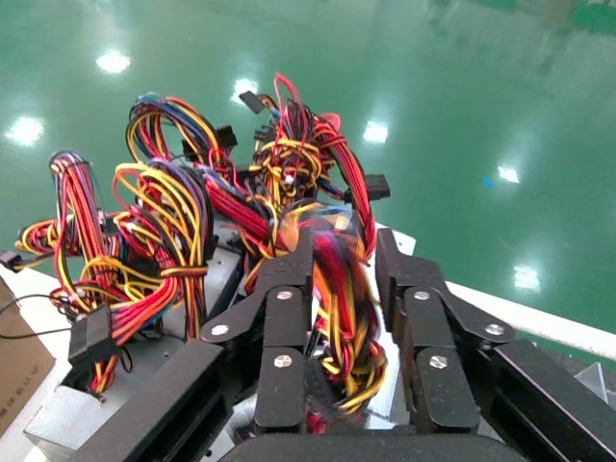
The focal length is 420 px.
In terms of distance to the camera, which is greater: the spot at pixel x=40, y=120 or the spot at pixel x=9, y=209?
spot at pixel x=40, y=120

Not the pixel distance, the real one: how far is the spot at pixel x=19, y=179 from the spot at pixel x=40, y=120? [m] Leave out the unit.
0.37

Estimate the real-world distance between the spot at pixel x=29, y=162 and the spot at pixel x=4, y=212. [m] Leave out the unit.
0.26

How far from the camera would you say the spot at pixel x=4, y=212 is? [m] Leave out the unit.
1.48

